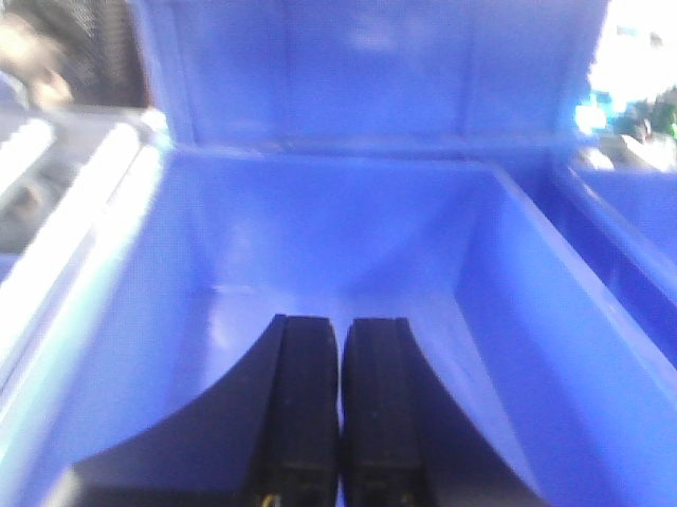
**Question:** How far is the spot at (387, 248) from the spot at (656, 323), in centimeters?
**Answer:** about 27.4 cm

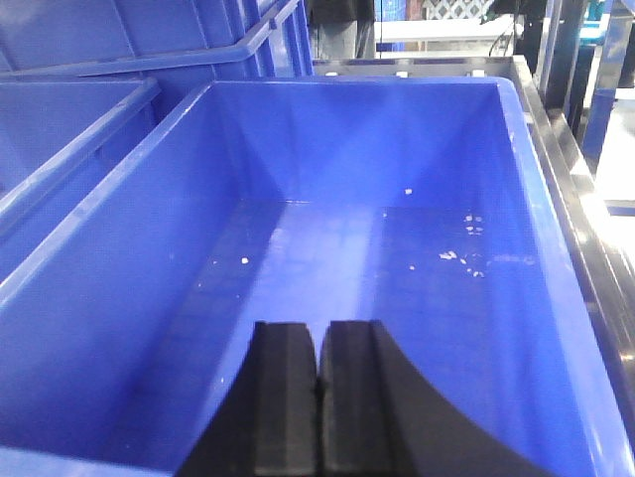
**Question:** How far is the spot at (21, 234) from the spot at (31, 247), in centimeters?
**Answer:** about 1.8 cm

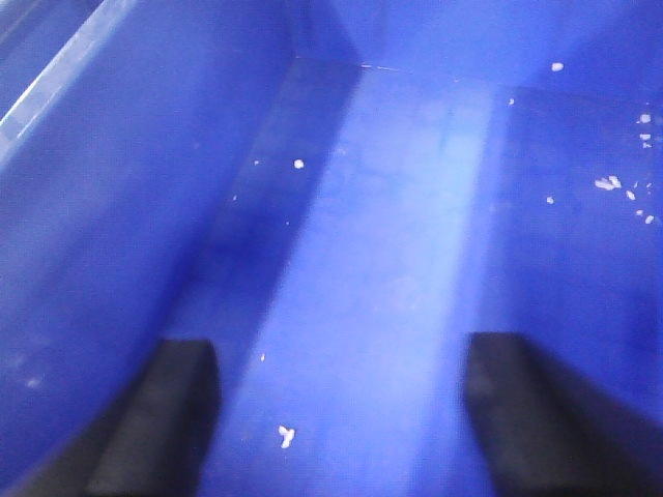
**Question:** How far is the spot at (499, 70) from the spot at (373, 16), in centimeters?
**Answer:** about 11.7 cm

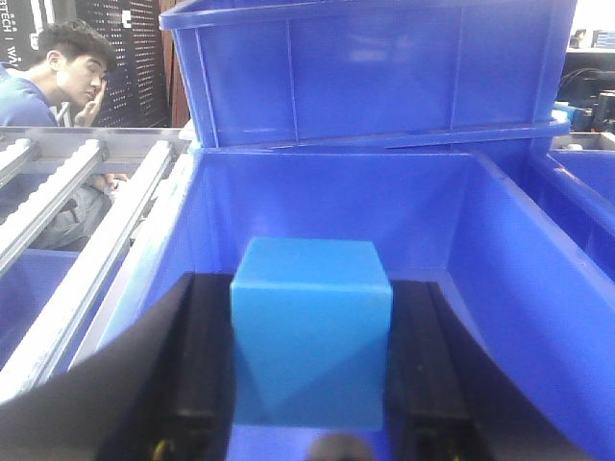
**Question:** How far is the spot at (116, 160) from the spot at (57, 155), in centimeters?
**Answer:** about 13.6 cm

